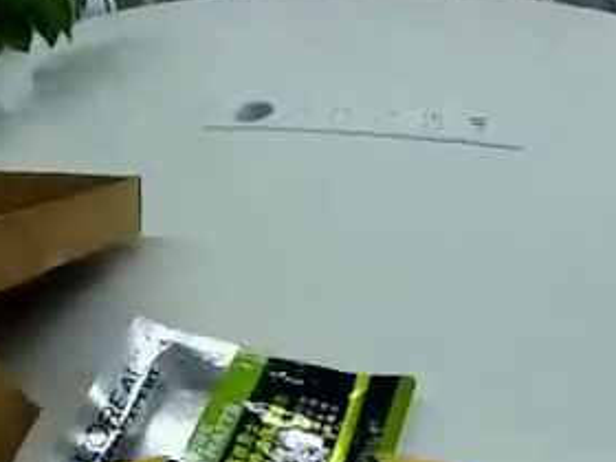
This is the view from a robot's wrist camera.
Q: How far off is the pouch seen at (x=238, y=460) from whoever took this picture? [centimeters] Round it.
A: around 19 cm
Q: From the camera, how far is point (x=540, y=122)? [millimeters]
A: around 387 mm
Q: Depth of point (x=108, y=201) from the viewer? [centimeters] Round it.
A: around 26 cm
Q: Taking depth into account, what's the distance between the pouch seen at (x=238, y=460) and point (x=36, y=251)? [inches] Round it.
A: around 6 in
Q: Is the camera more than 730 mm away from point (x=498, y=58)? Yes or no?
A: no
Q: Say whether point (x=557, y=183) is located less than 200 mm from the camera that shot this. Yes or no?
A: no
